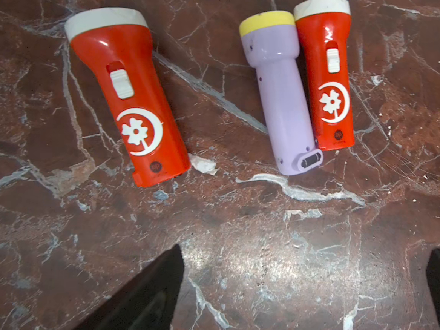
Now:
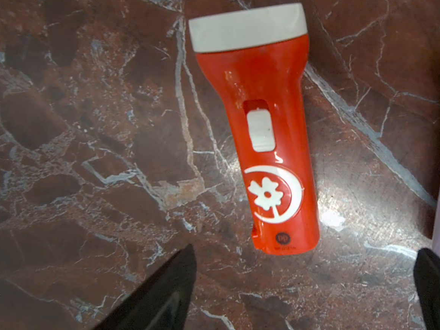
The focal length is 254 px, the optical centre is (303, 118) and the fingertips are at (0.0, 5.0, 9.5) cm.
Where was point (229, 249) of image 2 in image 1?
[124, 218]
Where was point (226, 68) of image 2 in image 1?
[88, 44]
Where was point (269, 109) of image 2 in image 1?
[125, 67]
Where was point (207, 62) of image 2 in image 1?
[75, 43]
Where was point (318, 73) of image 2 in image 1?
[171, 61]
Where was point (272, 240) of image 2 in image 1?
[147, 171]
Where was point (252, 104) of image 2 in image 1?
[112, 66]
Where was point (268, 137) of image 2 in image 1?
[127, 86]
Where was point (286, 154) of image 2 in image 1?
[144, 98]
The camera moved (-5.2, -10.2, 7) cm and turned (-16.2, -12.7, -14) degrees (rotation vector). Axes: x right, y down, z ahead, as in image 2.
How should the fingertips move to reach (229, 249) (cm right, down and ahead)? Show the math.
Match in image 1: (124, 218)
Lens distortion: small
Corrected for the turn = (124, 218) rotated by (16.2, 12.7, 14) degrees = (196, 103)
Parallax in y = 103 - 249 = -146 px
Pixels from centre = 103 - 118 = -15 px
Depth = (focal length * move down - pixels from centre * move ahead) / parallax = (254 * (-10.2) - (-15) * 7) / (-146) = (-2590.8 - (-105)) / (-146) = -2485.8 / (-146) = 17.0 cm
Right of the camera: about -5.0 cm
Down from the camera: about 8.2 cm
Offset = (right, down, depth) - fingertips = (-5.0, 8.2, 17.0) - (0.0, 5.0, 9.5) = (-5.0, 3.2, 7.5) cm
Between the fingers? no
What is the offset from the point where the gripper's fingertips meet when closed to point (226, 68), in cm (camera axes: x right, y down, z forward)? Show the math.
Match in image 1: (88, 44)
Lens distortion: small
Corrected for the turn = (88, 44) rotated by (16.2, 12.7, 14) degrees = (178, -71)
Parallax in y = -71 - 68 = -139 px
Pixels from centre = -71 - 118 = -189 px
Depth = (focal length * move down - pixels from centre * move ahead) / parallax = (254 * (-10.2) - (-189) * 7) / (-139) = (-2590.8 - (-1323)) / (-139) = -1267.8 / (-139) = 9.1 cm
Right of the camera = (x - centre x) * depth / focal length = (226 - 303) * 9.1 / 254 = -2.8 cm
Down from the camera = (y - centre y) * depth / focal length = (68 - 118) * 9.1 / 254 = -1.8 cm
Offset = (right, down, depth) - fingertips = (-2.8, -1.8, 9.1) - (0.0, 5.0, 9.5) = (-2.8, -6.8, -0.4) cm
Between the fingers? no
